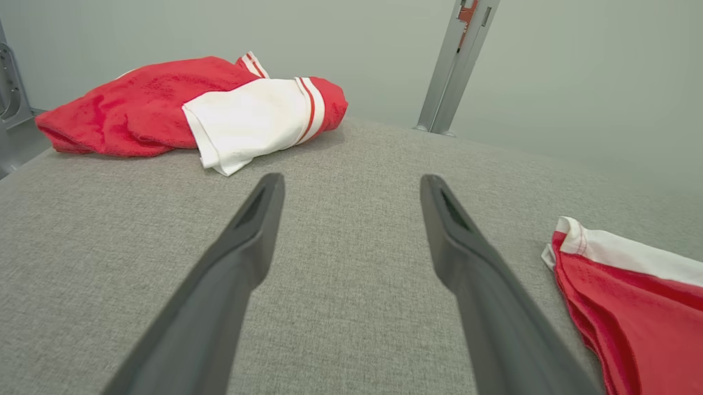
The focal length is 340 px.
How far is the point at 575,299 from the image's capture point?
0.23 m

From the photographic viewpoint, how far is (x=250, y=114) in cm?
30.9

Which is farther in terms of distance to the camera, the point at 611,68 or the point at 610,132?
the point at 610,132

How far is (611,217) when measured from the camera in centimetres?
34.4

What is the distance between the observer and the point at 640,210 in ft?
1.21

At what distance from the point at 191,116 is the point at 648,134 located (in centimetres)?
88.4

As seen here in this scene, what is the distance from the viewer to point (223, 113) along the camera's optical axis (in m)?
0.30

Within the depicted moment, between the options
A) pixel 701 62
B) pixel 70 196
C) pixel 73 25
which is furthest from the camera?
pixel 73 25

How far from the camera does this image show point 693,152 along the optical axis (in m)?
0.73

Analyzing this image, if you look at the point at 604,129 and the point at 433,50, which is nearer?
the point at 433,50

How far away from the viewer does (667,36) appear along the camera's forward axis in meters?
0.60

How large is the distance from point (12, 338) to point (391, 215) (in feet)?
0.80

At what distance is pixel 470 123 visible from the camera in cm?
74.3

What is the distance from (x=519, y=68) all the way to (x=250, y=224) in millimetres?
729

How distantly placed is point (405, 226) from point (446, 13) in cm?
52.1

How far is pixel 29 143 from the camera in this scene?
2.577ft

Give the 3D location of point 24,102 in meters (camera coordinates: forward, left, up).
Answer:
(0.779, 0.816, 0.235)

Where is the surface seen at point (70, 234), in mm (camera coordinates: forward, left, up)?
(219, 187, -25)

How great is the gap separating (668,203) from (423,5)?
48.5 centimetres

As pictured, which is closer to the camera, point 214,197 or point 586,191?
point 214,197

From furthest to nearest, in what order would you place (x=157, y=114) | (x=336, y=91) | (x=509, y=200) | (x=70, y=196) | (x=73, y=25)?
(x=73, y=25) → (x=336, y=91) → (x=509, y=200) → (x=157, y=114) → (x=70, y=196)

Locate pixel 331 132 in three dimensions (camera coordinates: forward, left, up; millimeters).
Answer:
(378, 23, 73)

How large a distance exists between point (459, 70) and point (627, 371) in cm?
60.0
